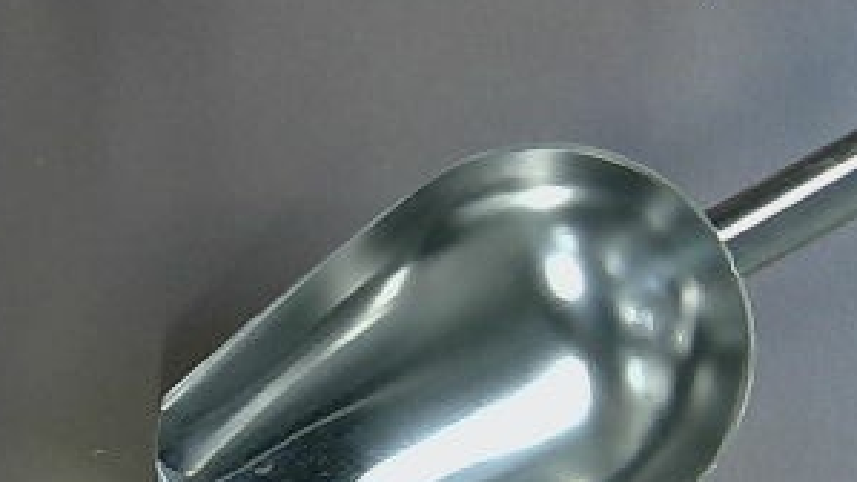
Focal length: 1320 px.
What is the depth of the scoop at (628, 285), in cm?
31.4
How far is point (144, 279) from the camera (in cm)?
34.8
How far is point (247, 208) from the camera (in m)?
0.350
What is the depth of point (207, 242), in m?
0.350
